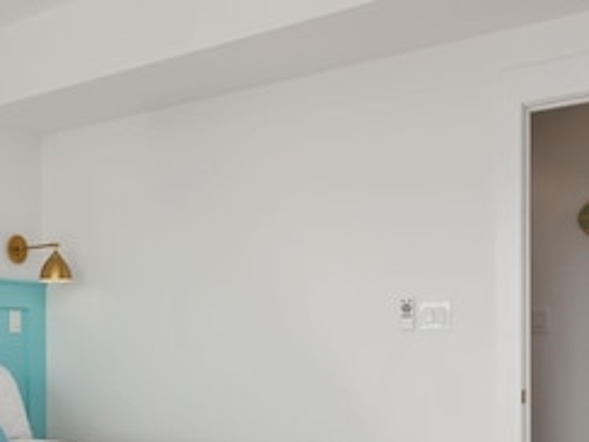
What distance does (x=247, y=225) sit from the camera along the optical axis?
3679 mm

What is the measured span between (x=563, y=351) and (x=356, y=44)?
2023 mm

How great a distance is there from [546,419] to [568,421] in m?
0.10

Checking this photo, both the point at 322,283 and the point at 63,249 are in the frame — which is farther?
the point at 63,249

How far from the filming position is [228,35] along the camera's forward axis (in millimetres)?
3134

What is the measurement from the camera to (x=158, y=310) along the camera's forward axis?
384 cm

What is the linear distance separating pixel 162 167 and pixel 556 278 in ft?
6.88

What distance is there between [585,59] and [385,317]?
117 cm

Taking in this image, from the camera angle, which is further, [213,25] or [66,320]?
[66,320]

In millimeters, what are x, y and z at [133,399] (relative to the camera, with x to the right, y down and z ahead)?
(-819, 916, 3850)

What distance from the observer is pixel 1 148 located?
4.00m

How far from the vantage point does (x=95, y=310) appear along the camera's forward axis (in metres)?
4.03

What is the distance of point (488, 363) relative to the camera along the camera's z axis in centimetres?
317

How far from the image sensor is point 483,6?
3.04 m

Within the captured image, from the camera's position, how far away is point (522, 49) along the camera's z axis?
10.7 ft

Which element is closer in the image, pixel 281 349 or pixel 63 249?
pixel 281 349

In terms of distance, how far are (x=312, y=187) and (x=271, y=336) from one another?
690mm

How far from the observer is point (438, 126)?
3.37m

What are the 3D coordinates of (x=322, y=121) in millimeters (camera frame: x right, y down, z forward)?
(94, -420, 3580)

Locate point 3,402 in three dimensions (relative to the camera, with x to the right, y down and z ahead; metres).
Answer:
(-1.28, 0.80, 3.21)

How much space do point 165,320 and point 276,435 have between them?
31.9 inches
